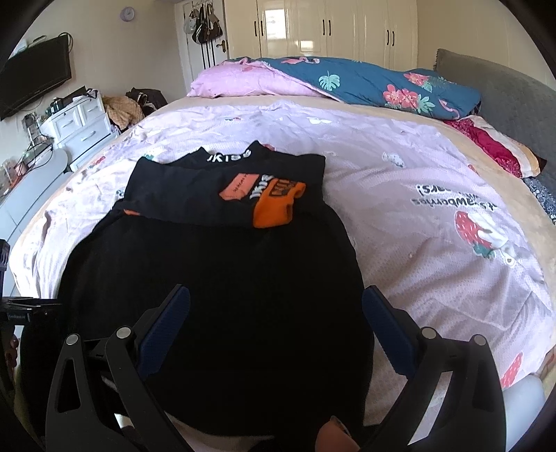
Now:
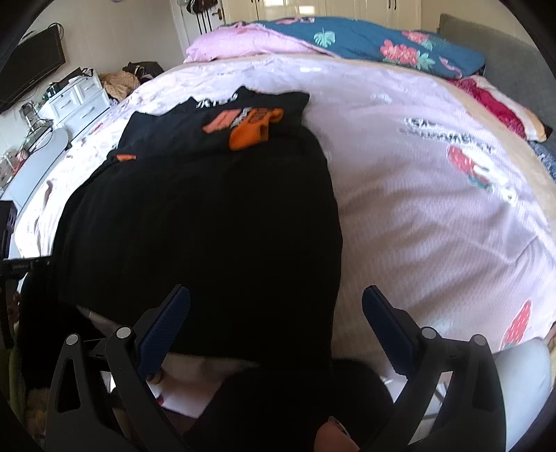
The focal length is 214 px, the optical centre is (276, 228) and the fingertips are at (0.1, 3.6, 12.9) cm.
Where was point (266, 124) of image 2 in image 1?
[291, 203]
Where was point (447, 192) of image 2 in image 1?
[456, 273]
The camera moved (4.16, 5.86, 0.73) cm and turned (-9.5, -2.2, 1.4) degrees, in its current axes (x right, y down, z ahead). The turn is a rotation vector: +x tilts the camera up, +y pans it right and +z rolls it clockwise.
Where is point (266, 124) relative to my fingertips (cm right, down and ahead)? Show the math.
In image 1: (291, 203)
Lens distortion: too large to triangulate
Depth by eye ~ 25.7 cm
Right of the camera ~ -1.3 cm
Down from the camera ~ -13.6 cm
From the fingertips = (right, down, depth) - fingertips = (-1.3, -13.6, 25.7) - (0.1, 3.6, 12.9) = (-1.4, -17.2, 12.8) cm
Between the fingers? no
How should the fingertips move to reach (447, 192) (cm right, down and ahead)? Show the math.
In image 1: (456, 273)
Lens distortion: too large to triangulate
Depth by eye ~ 17.8 cm
Right of the camera ~ 19.0 cm
Down from the camera ~ -4.0 cm
From the fingertips = (right, down, depth) - fingertips = (19.0, -4.0, 17.8) - (0.1, 3.6, 12.9) = (18.9, -7.6, 4.9) cm
Between the fingers? no
